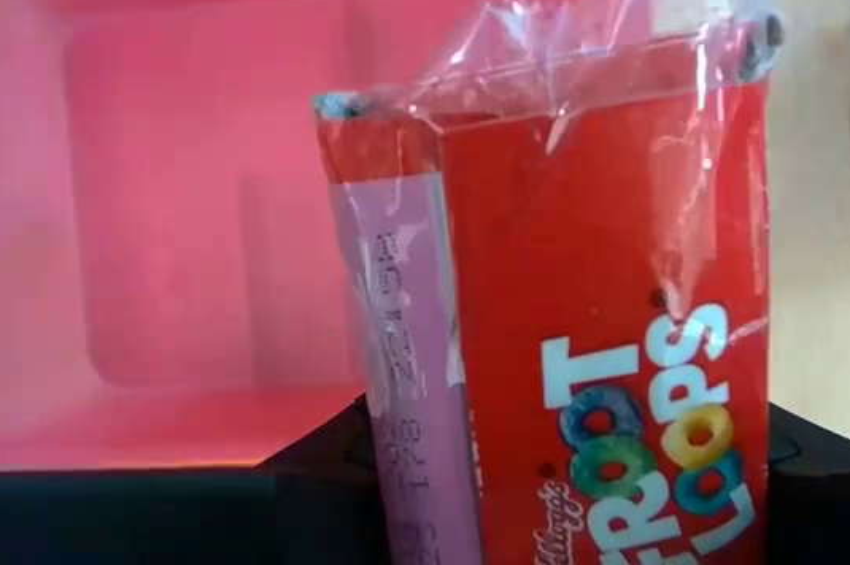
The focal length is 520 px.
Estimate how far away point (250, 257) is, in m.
0.230
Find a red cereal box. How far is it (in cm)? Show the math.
Location: (548, 178)
Edge pixels: (358, 293), (766, 289)
Size in the image = sqrt((766 - 358)^2 + (293 - 289)^2) = 408 px
Real size: about 4.4 cm
Distance from the camera = focal length * real size / size in the image = 520 * 4.4 / 408 = 5.6 cm
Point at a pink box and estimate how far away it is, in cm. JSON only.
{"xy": [178, 357], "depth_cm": 23.3}
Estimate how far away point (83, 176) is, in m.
0.233
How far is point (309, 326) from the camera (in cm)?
22.9
